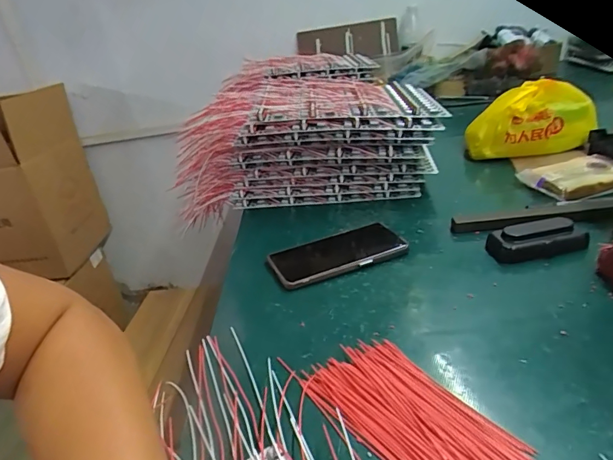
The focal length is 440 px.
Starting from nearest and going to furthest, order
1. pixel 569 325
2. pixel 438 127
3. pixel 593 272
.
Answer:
pixel 569 325 → pixel 593 272 → pixel 438 127

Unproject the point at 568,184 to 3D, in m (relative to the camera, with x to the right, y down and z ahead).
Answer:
(0.359, -0.062, 0.597)

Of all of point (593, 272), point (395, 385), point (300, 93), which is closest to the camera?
point (395, 385)

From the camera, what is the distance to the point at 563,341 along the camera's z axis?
0.380 metres

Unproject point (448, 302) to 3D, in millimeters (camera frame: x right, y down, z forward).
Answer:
(144, 74, 443)

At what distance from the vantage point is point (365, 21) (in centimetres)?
117.0

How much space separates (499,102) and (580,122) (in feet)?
0.415

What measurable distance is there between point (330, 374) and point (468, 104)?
0.839 meters

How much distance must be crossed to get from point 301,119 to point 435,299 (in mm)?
323

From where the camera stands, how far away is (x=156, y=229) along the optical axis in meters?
1.627

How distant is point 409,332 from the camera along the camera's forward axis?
41.0 cm

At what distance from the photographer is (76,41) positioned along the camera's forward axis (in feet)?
4.230

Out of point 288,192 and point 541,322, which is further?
point 288,192

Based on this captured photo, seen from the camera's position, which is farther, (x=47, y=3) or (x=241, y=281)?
(x=47, y=3)

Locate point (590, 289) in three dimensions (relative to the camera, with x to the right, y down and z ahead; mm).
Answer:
(286, 60, 440)

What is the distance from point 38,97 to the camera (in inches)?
45.80

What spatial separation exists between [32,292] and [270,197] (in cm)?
43.1

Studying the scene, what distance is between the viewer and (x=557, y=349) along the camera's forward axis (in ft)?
1.228

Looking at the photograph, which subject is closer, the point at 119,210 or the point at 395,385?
the point at 395,385

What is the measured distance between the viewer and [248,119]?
635 mm

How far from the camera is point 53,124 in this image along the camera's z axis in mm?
1235

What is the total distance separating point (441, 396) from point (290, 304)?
0.181m

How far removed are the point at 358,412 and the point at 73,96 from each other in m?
1.406
